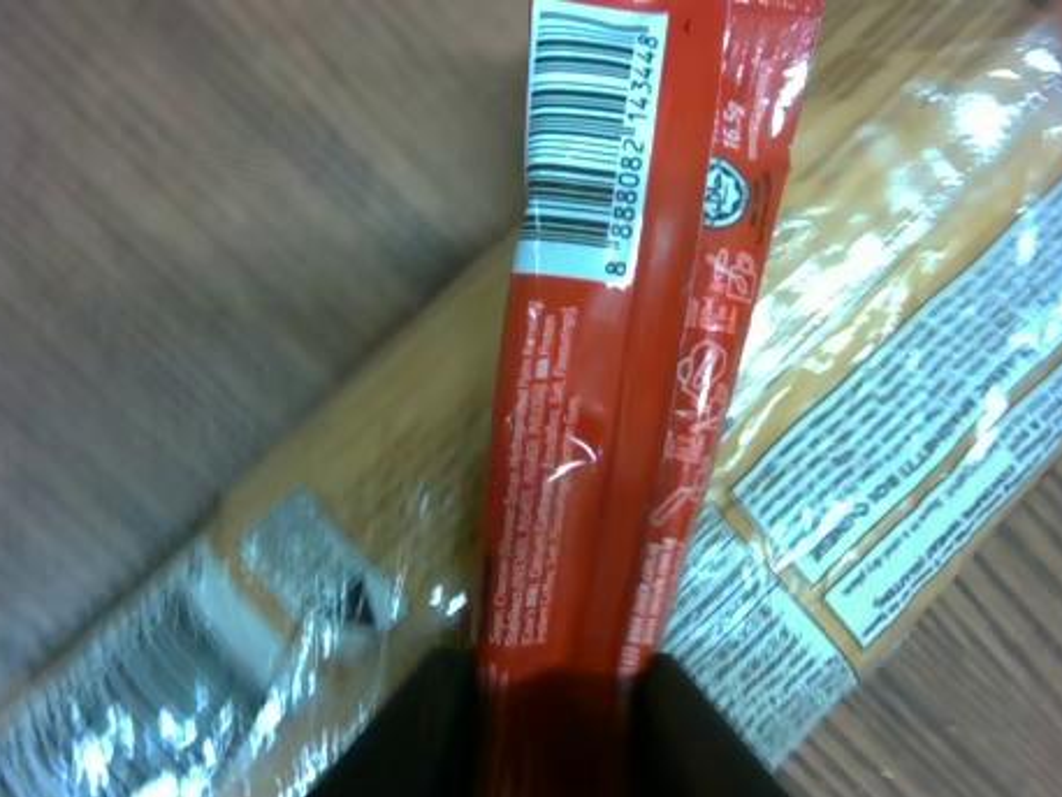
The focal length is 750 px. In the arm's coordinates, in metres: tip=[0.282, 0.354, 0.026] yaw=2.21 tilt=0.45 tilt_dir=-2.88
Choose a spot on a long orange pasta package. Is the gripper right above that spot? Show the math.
Long orange pasta package: at (666, 77)
Spot straight below the gripper: (557, 690)
Offset right in the image ~ 0.008 m
Offset up in the image ~ 0.069 m
Image right, in the arm's axes = (cos(yaw), sin(yaw)) = (cos(2.21), sin(2.21)) = (-0.597, 0.803)
Image up, in the arm's axes = (-sin(yaw), cos(yaw)) = (-0.803, -0.597)
Move = offset right * image right + offset up * image up = 0.008 * (-0.597, 0.803) + 0.069 * (-0.803, -0.597) = (-0.060, -0.035) m
Target = tip + move = (0.282, 0.354) + (-0.060, -0.035) = (0.222, 0.319) m
Length of the move = sqrt((-0.060)**2 + (-0.035)**2) = 0.069 m
Lined up (within 0.02 m)? 0.069 >= 0.02, so no
